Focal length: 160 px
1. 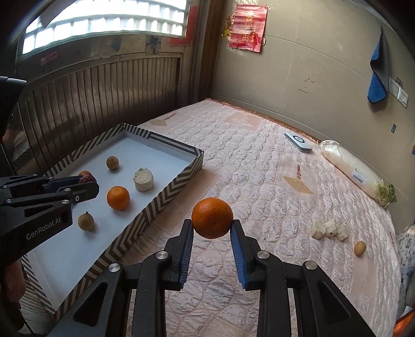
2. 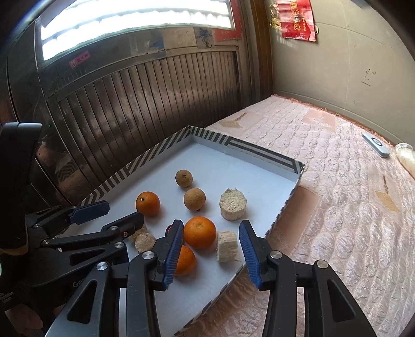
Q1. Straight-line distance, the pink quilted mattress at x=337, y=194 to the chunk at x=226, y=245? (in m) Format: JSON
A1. {"answer_m": 0.182}

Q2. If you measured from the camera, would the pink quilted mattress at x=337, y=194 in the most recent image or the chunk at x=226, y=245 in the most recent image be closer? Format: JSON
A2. {"answer": "chunk"}

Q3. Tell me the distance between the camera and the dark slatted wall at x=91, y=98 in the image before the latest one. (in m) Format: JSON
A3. {"answer_m": 0.308}

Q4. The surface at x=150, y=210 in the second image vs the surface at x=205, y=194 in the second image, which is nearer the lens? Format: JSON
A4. {"answer": "surface at x=150, y=210 in the second image"}

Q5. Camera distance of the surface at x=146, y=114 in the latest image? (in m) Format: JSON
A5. {"answer_m": 0.357}

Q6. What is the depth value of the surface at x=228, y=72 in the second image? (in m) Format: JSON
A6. {"answer_m": 0.484}

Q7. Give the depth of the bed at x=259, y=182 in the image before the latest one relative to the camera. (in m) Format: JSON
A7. {"answer_m": 0.285}

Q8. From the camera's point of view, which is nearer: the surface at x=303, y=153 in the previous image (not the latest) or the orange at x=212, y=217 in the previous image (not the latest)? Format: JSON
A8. {"answer": "orange at x=212, y=217 in the previous image (not the latest)"}

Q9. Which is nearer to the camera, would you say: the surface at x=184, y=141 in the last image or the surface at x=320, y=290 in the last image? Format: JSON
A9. {"answer": "surface at x=320, y=290 in the last image"}

